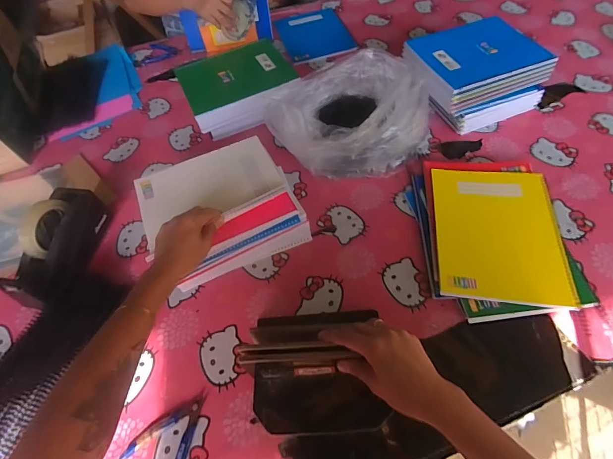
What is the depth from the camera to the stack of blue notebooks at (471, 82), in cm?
83.1
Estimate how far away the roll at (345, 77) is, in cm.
74.3
